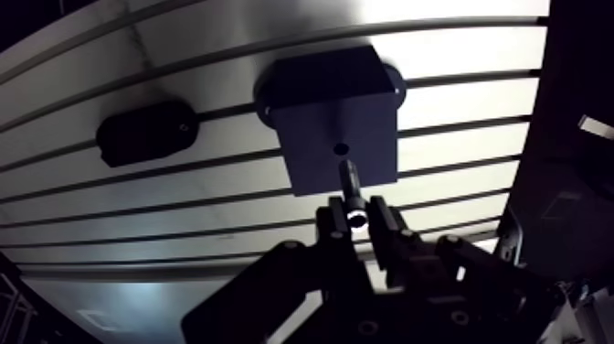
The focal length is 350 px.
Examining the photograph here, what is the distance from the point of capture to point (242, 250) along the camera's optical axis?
16.34 inches

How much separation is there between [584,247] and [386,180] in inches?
128.80

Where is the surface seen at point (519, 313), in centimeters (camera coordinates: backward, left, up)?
(-9.4, -7.7, -4.7)

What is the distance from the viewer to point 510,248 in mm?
403

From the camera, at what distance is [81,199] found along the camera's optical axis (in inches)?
14.12

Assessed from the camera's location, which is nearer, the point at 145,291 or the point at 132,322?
the point at 145,291

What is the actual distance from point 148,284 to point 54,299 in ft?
0.925

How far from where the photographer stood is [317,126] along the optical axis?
21.0 centimetres

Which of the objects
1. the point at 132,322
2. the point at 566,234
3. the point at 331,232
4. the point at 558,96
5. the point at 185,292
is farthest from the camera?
the point at 566,234

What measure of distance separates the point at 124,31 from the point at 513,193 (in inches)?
81.87

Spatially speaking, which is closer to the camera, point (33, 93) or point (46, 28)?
point (46, 28)

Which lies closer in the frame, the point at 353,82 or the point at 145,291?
the point at 353,82

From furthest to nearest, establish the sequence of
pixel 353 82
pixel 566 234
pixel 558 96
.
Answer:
pixel 566 234 > pixel 558 96 > pixel 353 82

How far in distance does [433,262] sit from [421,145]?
0.219 metres

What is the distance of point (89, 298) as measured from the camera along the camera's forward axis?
0.512 metres

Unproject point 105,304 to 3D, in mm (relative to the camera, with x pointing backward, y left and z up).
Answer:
(-522, 330, -226)

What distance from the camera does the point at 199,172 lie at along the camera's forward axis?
12.97 inches

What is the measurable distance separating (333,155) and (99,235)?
346mm

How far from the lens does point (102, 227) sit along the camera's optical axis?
0.394 metres

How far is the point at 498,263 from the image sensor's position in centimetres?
11.1

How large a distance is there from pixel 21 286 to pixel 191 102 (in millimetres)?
3917

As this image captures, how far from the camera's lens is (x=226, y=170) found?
1.077 ft

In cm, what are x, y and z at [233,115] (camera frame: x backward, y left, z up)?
(-28.7, 5.0, 5.0)
